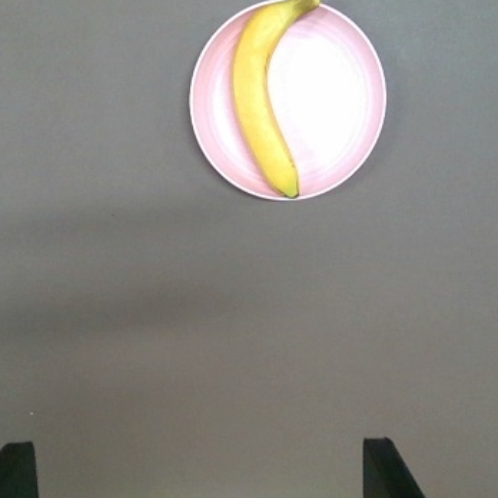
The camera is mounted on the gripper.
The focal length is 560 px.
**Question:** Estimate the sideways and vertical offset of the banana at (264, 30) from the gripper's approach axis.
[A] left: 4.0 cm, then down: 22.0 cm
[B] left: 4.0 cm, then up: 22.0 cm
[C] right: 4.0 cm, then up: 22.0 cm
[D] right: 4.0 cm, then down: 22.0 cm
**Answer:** [C]

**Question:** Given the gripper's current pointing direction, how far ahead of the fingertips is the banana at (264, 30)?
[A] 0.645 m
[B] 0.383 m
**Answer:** [B]

